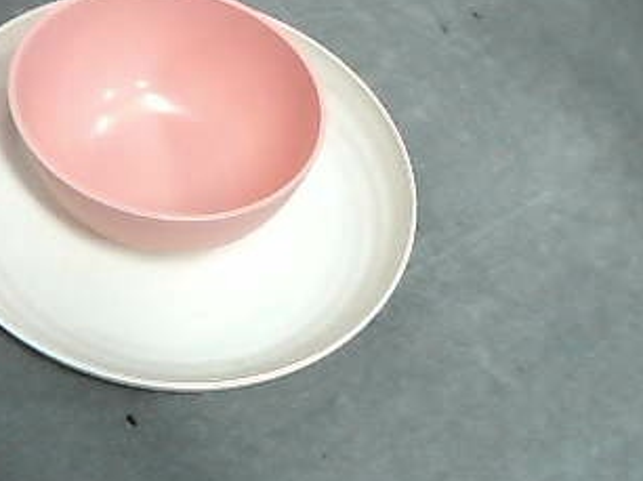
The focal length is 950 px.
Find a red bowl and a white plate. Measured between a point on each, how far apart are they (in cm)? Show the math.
Red bowl: pixel (164, 110), depth: about 42.9 cm
White plate: pixel (257, 314), depth: about 39.6 cm
Difference in the image plane: about 10.3 cm
Depth difference = 42.9 - 39.6 = 3.3 cm
Straight-line distance = sqrt(difference in the image plane^2 + depth difference^2) = sqrt(10.3^2 + 3.3^2) = 10.8 cm
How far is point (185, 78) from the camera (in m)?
0.429
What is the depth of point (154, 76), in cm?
42.5
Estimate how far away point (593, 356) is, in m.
0.435
